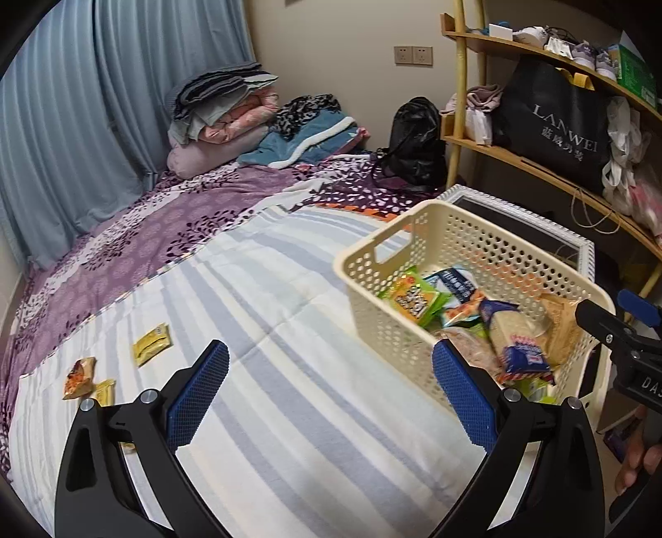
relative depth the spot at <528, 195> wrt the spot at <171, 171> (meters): -0.505
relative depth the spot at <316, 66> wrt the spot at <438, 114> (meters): 0.365
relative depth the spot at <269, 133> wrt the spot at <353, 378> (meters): 0.920
